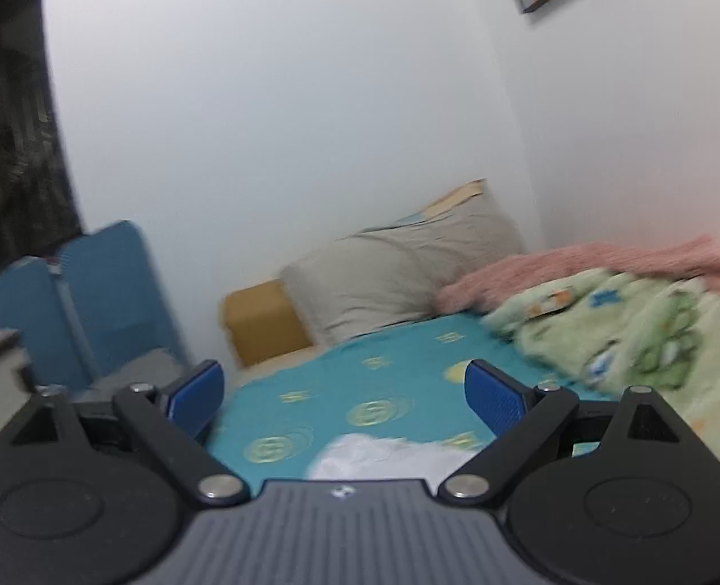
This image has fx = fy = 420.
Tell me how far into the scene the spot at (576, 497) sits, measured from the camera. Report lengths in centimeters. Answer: 5.2 centimeters
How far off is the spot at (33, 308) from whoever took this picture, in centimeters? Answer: 119.7 centimeters
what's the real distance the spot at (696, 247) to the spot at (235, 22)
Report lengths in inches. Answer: 55.2 inches
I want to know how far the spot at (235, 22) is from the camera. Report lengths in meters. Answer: 1.127 meters
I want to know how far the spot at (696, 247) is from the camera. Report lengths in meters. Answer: 0.555 meters
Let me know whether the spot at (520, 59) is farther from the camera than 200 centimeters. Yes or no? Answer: no
